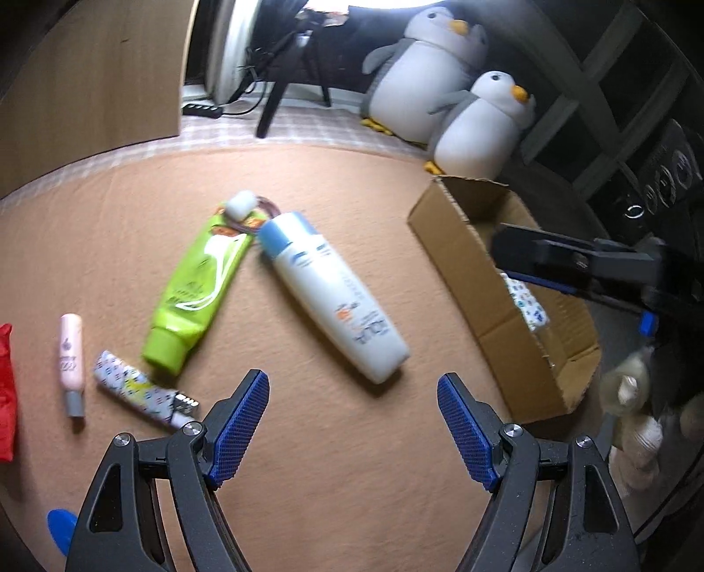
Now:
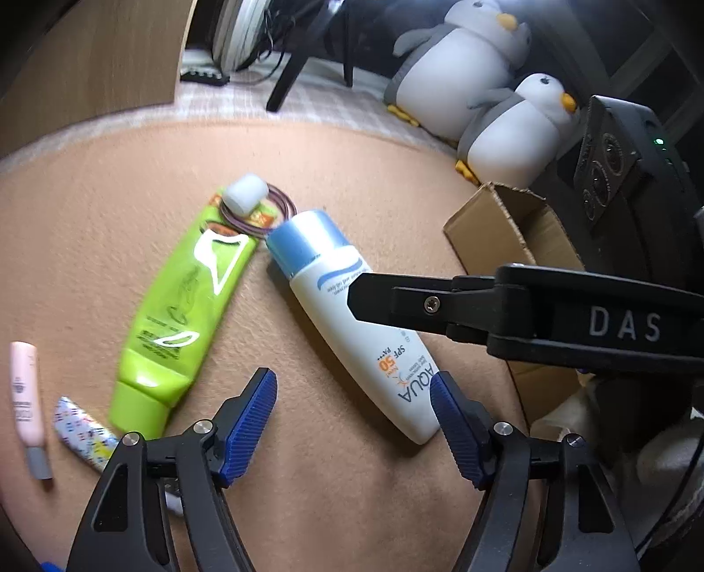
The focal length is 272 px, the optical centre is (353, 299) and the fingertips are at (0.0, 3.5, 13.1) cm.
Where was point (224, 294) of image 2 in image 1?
[228, 274]
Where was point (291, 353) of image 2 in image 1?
[276, 313]
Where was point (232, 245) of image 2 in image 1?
[234, 241]
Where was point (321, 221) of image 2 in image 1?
[296, 218]
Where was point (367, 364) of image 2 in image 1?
[329, 316]
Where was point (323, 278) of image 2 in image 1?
[295, 257]
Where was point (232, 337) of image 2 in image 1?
[234, 304]
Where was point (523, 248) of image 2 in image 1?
[466, 225]
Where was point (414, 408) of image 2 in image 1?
[371, 351]
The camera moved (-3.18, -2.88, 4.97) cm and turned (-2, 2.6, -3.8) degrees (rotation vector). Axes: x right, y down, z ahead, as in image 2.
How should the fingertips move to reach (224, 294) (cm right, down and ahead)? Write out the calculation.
Match in image 1: (228, 274)
Lens distortion: too large to triangulate
Depth ≈ 12.8 cm
Right of the camera ≈ -6.6 cm
Down from the camera ≈ -0.3 cm
Offset = (right, down, depth) - fingertips = (-6.6, -0.3, 12.8) - (0.0, 3.5, 13.1) = (-6.6, -3.8, -0.3) cm
Would closing now pinch that exact spot? no
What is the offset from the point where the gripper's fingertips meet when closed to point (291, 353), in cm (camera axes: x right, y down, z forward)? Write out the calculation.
Match in image 1: (276, 313)
Lens distortion: small
With the camera's turn undone = (276, 313) rotated by (2, -2.6, 3.8) degrees = (262, 298)
Shift in y = 298 - 353 = -55 px
Pixels from centre = 298 - 299 = -1 px
Depth = (focal length * move down - pixels from centre * move ahead) / shift = (272 * (-2.88) - (-1) * 4.97) / (-55) = (-783.36 - (-4.97)) / (-55) = -778.39 / (-55) = 14.2 cm
Right of the camera = (x - centre x) * depth / focal length = (291 - 353) * 14.2 / 272 = -3.2 cm
Down from the camera = (y - centre y) * depth / focal length = (353 - 299) * 14.2 / 272 = 2.8 cm
Offset = (right, down, depth) - fingertips = (-3.2, 2.8, 14.2) - (0.0, 3.5, 13.1) = (-3.2, -0.7, 1.1) cm
Would closing now pinch that exact spot? maybe
